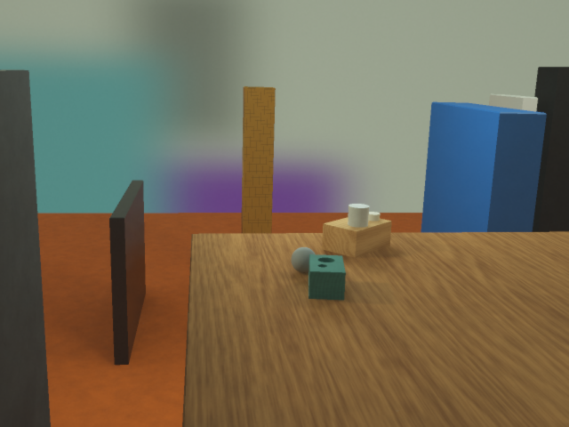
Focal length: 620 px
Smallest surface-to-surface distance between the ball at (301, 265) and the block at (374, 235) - 0.111 m
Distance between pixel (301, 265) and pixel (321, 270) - 0.106 m
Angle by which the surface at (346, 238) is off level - 90 degrees
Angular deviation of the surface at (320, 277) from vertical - 0 degrees
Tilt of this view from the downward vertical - 77 degrees
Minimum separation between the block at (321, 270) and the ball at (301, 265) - 0.017 m
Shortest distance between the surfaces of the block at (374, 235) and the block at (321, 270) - 0.136 m
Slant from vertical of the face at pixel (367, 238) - 0 degrees
